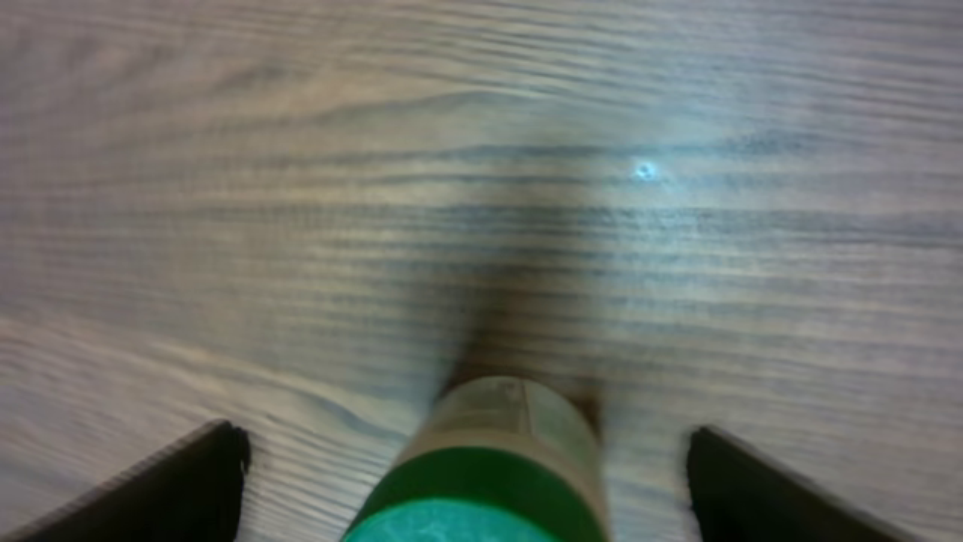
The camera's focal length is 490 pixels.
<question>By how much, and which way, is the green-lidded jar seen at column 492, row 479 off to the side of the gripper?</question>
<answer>right 0.003 m</answer>
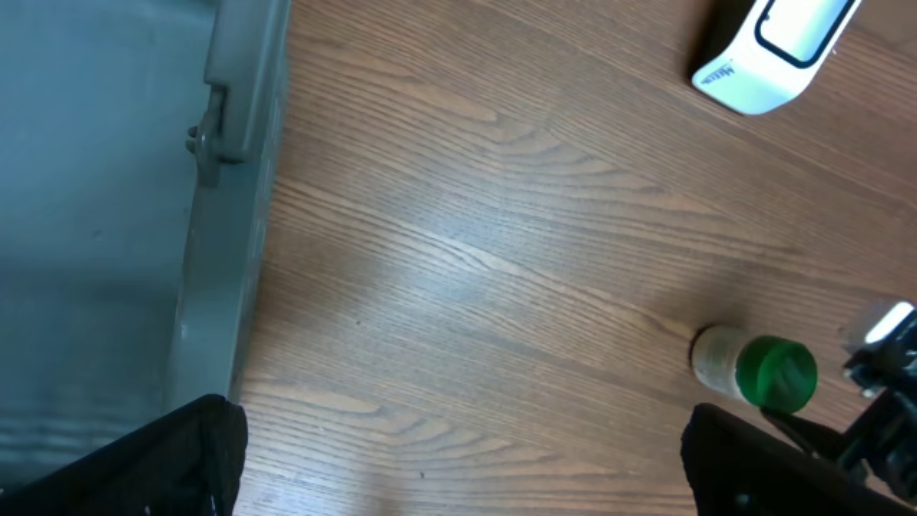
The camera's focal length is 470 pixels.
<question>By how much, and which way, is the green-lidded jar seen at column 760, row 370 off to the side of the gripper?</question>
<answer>right 0.259 m</answer>
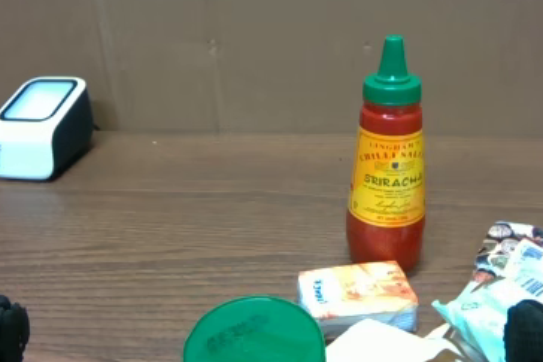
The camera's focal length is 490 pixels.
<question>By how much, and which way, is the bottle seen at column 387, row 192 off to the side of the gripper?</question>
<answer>right 0.081 m</answer>
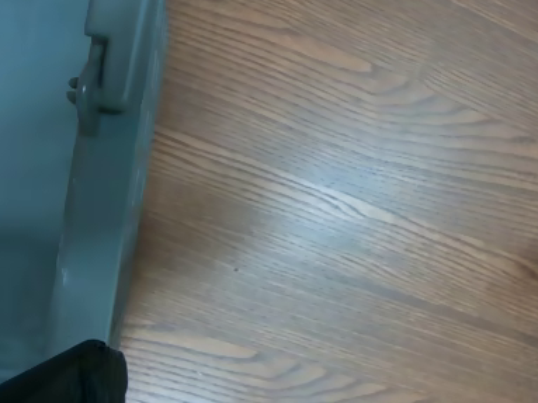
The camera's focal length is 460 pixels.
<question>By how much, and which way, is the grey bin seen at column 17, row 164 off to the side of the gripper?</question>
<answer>left 0.253 m</answer>
